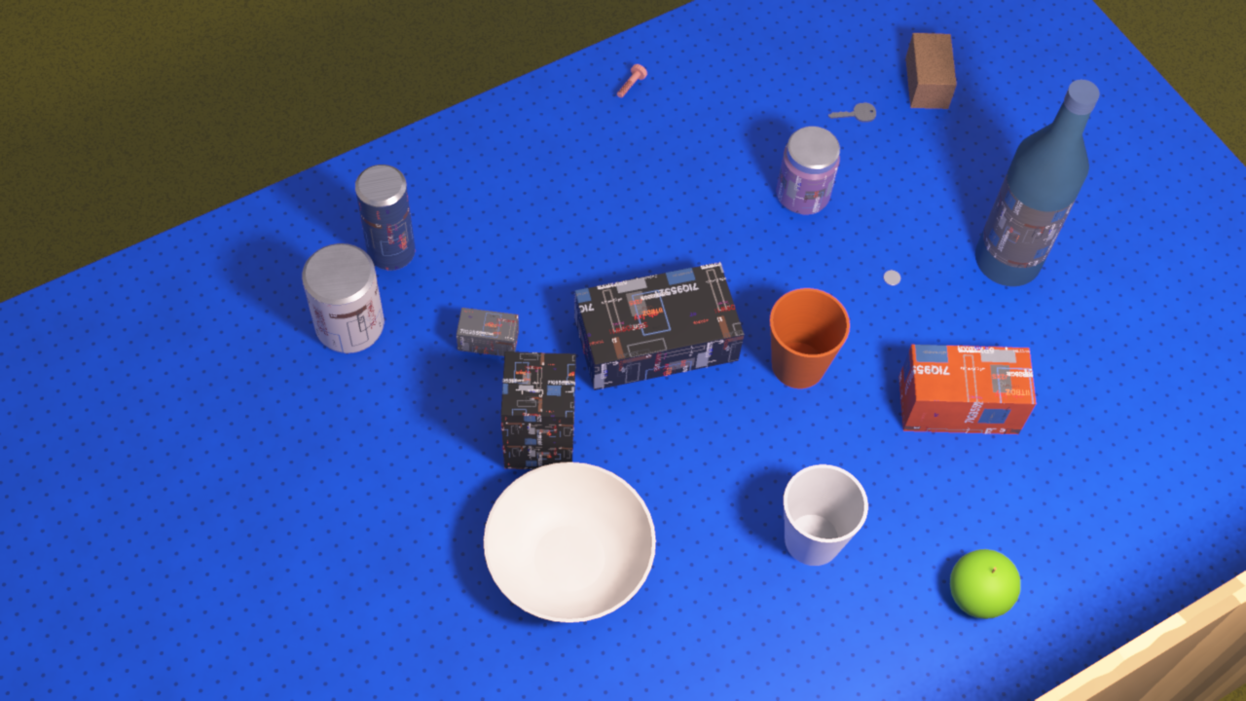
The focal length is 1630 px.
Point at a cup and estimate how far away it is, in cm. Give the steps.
Location: (822, 513)
Endpoints: (825, 465), (825, 563)
Size in pixels = 563 - 465 = 98 px
True size ≈ 9.7 cm
Distance from the camera = focal length × true size / size in pixels = 1630 × 9.7 / 98 = 161.3 cm
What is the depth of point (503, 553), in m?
1.62
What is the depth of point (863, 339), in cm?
178.5
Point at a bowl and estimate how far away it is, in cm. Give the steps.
Location: (569, 542)
Endpoints: (484, 542), (654, 542)
Size in pixels = 654 - 484 = 170 px
True size ≈ 16.8 cm
Distance from the camera = focal length × true size / size in pixels = 1630 × 16.8 / 170 = 161.1 cm
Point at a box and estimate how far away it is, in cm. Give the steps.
Location: (931, 70)
Endpoints: (927, 33), (934, 108)
Size in pixels = √((934 - 927)² + (108 - 33)²) = 75 px
True size ≈ 9.0 cm
Distance from the camera = focal length × true size / size in pixels = 1630 × 9.0 / 75 = 195.6 cm
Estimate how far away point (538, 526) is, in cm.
165.8
